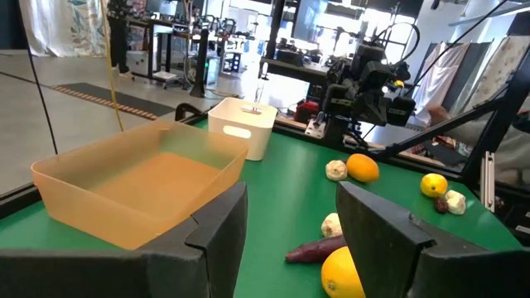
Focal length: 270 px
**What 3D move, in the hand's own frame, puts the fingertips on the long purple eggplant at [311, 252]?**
right by 4.5 cm, then down by 17.5 cm, then forward by 17.4 cm

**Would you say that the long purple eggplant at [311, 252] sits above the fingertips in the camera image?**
no

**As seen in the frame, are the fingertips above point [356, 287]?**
yes

